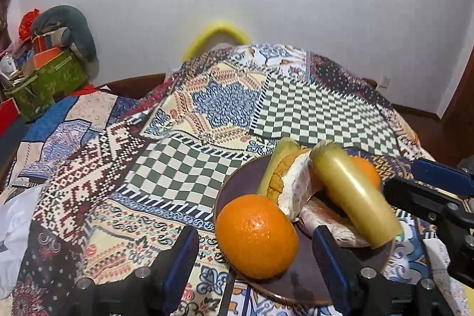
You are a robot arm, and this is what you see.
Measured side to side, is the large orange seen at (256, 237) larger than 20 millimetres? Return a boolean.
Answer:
true
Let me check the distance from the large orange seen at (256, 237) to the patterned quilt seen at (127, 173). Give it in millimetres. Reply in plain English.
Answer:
Roughly 189 millimetres.
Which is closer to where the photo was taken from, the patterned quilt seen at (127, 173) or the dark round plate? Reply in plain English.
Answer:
the dark round plate
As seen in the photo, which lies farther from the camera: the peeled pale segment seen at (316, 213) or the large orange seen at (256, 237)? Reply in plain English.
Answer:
The peeled pale segment, I'd say.
